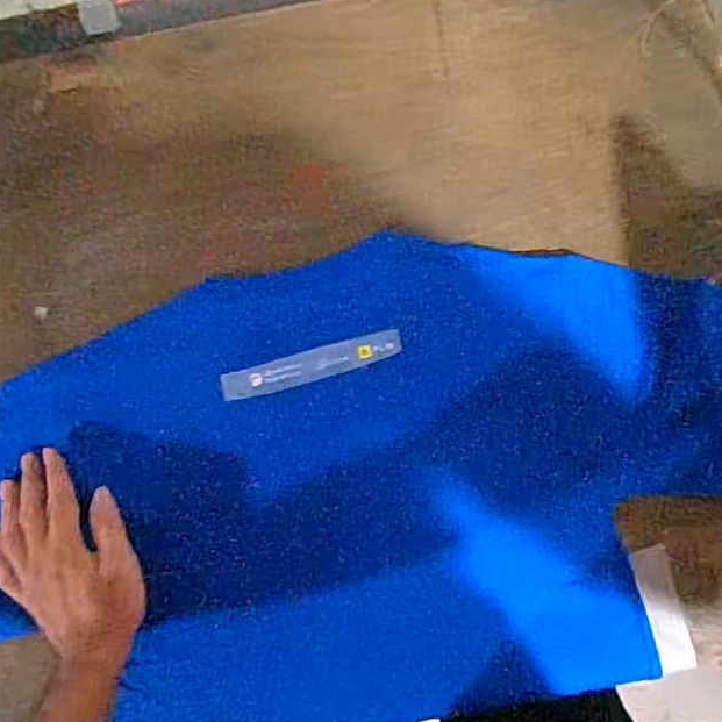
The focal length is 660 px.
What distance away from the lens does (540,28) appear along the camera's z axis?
0.587m

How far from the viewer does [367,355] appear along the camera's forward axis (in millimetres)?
547

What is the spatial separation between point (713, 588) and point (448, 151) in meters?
0.417

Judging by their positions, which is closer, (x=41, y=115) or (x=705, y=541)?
(x=705, y=541)

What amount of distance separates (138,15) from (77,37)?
58 millimetres

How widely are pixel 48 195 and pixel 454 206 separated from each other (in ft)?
1.168

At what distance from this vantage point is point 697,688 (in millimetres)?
1160

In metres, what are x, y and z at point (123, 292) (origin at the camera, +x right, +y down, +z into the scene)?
(-0.203, -0.058, 0.577)

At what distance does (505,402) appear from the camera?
554mm

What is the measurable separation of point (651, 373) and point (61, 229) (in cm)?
51.5

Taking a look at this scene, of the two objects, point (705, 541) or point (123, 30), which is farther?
point (123, 30)

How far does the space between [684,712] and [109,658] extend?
1.120 m

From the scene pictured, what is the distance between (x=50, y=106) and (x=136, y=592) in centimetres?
43.0

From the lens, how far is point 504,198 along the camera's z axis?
55.5 cm

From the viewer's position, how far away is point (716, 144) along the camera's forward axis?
550mm

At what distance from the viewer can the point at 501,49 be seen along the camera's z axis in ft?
1.914

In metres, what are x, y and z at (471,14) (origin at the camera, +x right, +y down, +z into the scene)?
(0.098, -0.303, 0.588)

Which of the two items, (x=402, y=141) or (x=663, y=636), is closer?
(x=663, y=636)

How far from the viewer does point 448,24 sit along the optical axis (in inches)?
22.99

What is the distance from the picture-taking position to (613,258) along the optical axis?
53.2 centimetres

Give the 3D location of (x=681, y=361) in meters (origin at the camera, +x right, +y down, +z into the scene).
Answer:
(0.256, 0.001, 0.512)
